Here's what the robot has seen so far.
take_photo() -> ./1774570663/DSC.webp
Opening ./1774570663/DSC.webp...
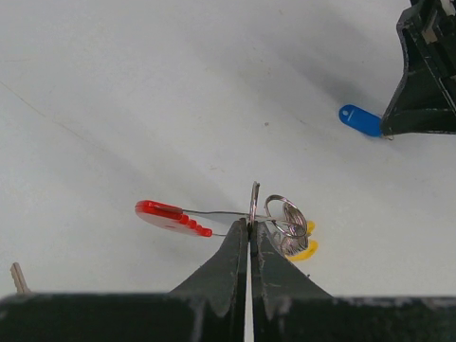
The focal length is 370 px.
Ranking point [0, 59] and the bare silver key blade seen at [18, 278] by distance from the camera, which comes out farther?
point [0, 59]
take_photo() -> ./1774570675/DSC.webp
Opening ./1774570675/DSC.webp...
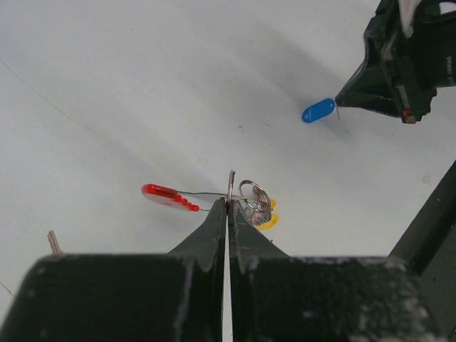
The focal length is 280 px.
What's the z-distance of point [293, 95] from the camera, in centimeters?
38.8
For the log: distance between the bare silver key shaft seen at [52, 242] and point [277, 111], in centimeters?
32.6
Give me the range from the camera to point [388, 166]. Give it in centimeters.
36.8
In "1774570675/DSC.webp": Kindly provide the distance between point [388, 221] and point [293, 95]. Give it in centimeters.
20.6
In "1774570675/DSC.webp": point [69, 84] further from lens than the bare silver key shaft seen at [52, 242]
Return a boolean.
True
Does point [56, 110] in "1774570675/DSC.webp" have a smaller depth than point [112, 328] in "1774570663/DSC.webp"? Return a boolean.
False
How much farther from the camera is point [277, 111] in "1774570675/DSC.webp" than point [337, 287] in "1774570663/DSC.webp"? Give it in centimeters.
5.4
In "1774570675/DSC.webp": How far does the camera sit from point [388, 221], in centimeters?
35.1
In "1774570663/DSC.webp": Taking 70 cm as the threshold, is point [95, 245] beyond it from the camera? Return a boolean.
False
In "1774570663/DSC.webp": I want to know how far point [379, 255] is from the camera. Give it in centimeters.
33.4
